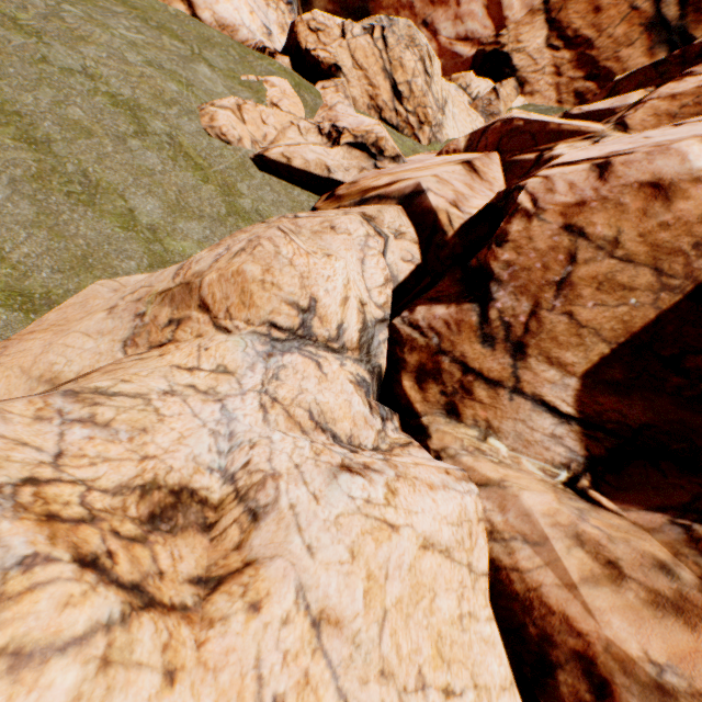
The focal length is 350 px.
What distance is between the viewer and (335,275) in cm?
682

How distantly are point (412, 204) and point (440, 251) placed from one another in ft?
6.19

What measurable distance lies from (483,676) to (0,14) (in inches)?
792

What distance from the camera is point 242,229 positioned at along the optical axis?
9.60 metres

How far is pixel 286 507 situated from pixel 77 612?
6.68ft

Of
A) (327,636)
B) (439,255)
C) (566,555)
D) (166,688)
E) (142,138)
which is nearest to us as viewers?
(166,688)

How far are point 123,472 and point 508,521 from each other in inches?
184

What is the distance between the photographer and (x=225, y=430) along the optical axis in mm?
4457

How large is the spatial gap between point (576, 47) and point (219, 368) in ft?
109

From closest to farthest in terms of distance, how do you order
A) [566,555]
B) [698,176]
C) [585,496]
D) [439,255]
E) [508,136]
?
[566,555] → [585,496] → [698,176] → [439,255] → [508,136]

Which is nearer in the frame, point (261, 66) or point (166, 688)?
point (166, 688)

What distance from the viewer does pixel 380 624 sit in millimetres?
3373

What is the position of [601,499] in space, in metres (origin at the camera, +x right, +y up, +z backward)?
(3.56, -2.11, -4.98)

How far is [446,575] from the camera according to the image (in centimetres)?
410

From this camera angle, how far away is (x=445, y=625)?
378 centimetres

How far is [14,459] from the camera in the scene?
2.73m

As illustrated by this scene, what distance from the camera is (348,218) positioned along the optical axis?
8047mm

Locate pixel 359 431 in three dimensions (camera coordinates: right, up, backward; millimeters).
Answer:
(136, -1331, -5793)

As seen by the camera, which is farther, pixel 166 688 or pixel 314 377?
pixel 314 377

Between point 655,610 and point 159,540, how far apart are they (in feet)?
16.7

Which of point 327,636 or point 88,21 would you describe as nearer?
point 327,636

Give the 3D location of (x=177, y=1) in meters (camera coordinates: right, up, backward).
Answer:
(-8.99, 18.07, -18.16)

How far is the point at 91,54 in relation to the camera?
11.4 meters
